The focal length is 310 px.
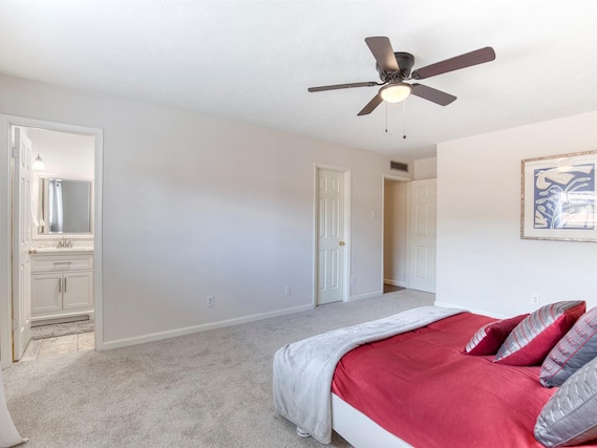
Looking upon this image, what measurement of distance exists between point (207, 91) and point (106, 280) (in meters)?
2.02

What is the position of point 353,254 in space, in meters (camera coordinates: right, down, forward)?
(0.87, 0.48, 4.84)

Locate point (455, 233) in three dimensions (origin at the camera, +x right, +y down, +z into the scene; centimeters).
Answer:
(224, 13, 431)

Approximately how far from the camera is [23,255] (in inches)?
116

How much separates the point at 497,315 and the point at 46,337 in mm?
5280

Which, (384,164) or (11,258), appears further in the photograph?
(384,164)

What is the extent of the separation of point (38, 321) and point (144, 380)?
2.45 m

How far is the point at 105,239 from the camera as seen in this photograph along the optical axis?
2980 mm

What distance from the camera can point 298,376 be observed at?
1.73 m

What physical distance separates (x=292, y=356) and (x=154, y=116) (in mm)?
2746

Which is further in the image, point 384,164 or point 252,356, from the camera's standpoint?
point 384,164

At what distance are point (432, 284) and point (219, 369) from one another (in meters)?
4.10

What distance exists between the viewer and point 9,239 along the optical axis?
262 cm

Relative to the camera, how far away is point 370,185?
5059 millimetres

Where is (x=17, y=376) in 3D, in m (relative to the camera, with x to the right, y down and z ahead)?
(-2.21, 1.20, 2.49)

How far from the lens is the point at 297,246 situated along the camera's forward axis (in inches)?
166

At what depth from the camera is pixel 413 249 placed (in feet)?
18.7

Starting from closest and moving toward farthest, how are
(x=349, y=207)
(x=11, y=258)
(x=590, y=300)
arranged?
(x=11, y=258) < (x=590, y=300) < (x=349, y=207)

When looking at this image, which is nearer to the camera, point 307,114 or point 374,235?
point 307,114

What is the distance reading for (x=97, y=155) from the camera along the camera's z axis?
295cm

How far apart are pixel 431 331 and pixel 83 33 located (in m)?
2.96

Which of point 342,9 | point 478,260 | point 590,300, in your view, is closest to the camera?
point 342,9

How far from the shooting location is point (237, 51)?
218 cm
